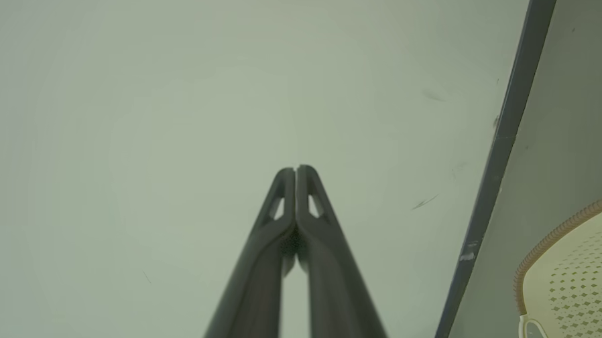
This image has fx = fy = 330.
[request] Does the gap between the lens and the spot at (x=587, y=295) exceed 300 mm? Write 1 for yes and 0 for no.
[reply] 1
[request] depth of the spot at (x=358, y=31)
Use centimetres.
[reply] ~49.8 cm
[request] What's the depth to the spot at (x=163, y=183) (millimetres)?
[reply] ~579 mm
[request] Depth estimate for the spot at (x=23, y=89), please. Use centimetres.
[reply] ~44.3 cm
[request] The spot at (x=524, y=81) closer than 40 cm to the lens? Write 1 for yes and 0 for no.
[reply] 0
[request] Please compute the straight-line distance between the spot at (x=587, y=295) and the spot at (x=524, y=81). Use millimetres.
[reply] ~350 mm
